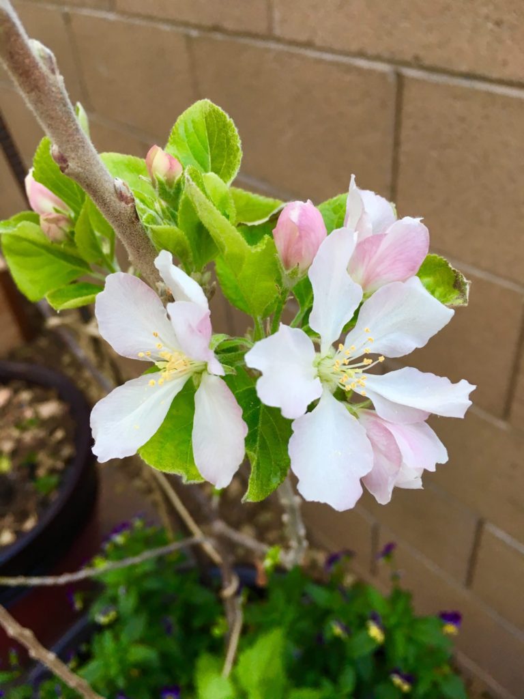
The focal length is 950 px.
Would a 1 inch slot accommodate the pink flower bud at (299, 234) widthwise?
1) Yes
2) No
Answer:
1)
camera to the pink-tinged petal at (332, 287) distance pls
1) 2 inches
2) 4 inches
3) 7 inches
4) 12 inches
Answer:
3)
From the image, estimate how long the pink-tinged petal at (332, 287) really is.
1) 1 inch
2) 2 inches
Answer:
1)
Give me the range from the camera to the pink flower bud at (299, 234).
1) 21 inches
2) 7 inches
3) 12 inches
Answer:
2)
